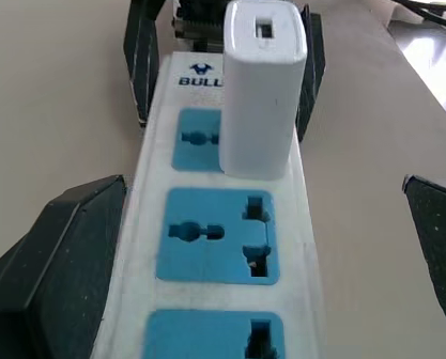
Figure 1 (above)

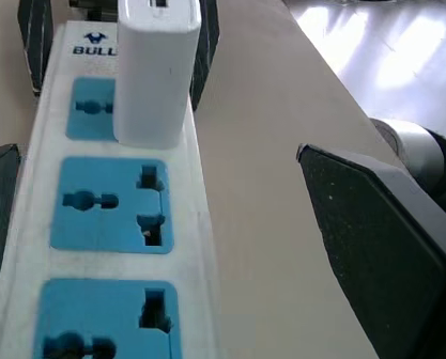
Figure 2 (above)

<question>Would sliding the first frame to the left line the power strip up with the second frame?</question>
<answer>Yes.</answer>
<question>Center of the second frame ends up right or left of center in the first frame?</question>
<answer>Right.</answer>
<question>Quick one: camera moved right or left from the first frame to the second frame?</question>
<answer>Right.</answer>
